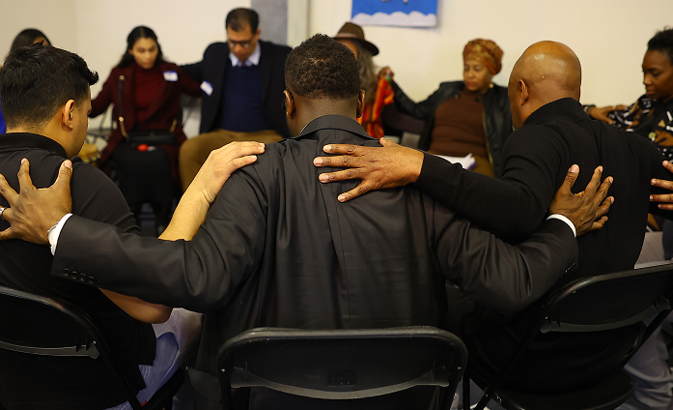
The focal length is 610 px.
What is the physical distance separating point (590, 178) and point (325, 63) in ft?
2.68

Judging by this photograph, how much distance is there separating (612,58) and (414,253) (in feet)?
10.2

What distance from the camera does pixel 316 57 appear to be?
1555mm

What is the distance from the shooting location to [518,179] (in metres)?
1.65

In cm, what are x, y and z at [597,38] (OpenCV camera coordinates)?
(165, -106, 392)

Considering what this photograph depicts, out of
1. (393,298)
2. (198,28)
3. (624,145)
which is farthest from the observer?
(198,28)

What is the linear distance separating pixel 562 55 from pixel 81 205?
4.92 feet

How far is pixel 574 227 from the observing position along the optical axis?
164 cm

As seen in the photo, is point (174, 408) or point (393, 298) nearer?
point (393, 298)

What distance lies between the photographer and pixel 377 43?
469 centimetres

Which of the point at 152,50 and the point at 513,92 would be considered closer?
the point at 513,92

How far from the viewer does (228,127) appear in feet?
14.3

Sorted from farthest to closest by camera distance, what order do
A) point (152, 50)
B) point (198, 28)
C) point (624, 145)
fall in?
point (198, 28), point (152, 50), point (624, 145)

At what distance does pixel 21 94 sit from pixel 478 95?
10.1ft

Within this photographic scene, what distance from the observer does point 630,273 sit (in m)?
1.54

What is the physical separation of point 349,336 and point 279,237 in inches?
12.3

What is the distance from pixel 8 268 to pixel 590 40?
3689 mm

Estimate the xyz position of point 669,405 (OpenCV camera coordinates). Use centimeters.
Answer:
(135, 81, 259)

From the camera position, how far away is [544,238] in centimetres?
156

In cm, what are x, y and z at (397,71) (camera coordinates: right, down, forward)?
(47, -103, 467)

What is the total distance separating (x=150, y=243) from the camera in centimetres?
127

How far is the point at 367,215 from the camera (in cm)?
141
